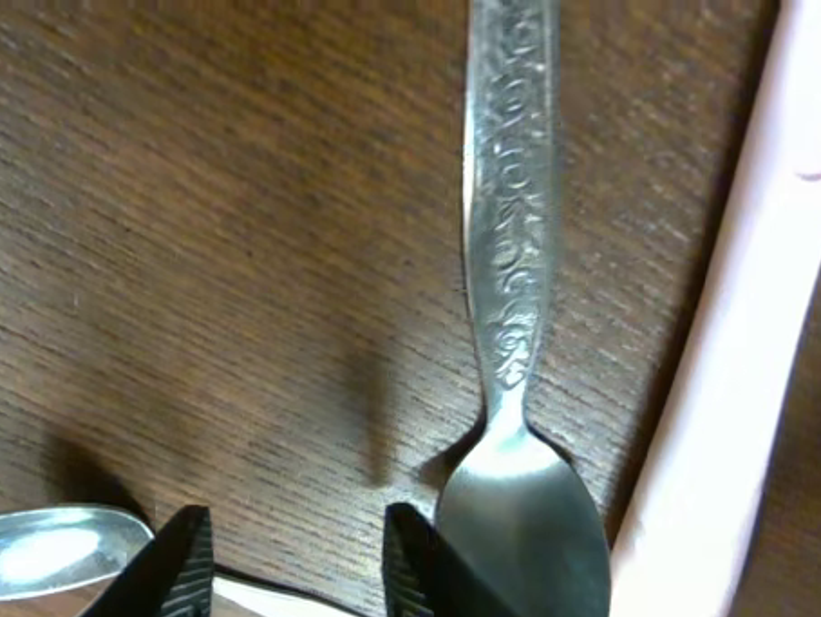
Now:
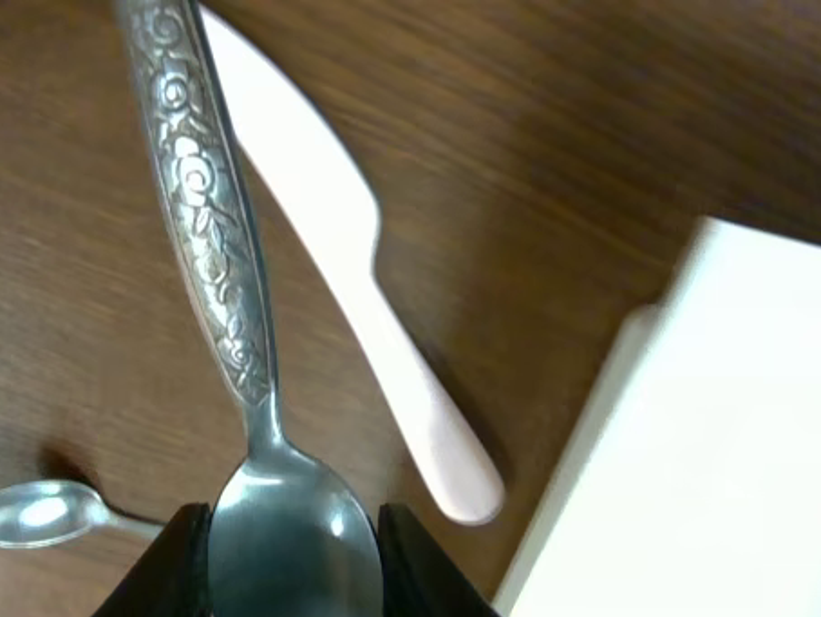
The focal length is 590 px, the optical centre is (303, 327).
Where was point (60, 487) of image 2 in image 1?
[90, 515]
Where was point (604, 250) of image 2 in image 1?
out of view
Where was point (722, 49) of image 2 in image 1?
out of view
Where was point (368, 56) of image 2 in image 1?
out of view
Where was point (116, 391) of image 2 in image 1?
[211, 352]
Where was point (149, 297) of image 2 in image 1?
[321, 162]
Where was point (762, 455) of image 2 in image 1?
out of view
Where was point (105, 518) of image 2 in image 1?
hidden
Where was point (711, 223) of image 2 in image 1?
out of view
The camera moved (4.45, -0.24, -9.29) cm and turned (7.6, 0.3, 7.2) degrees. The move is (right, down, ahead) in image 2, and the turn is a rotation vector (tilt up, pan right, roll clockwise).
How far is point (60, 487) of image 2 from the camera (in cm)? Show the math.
Match in image 1: (90, 515)
Lens distortion: small
With the camera's turn undone = (90, 515) rotated by (-7.6, -0.3, -7.2) degrees = (106, 633)
Parallax in y = 633 − 487 = 146 px
Pixels from centre = 633 − 327 = 306 px
Depth = (focal length × move down − pixels from centre × move ahead) ÷ parallax = (590 × (-0.24) − 306 × (-9.29)) ÷ 146 = (-141.6 − (-2842.74)) ÷ 146 = 2701.14 ÷ 146 = 18.5 cm
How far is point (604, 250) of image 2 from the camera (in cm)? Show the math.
Match in image 1: out of view, so can't triangulate
Estimated depth ≈ 16.7 cm
